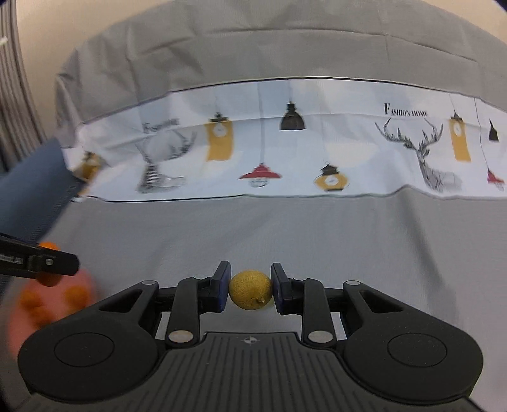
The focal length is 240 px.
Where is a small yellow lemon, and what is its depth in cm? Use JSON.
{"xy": [250, 289], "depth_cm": 12.1}
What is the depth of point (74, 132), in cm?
48.2
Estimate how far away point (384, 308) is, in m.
0.072
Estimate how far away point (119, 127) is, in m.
0.531
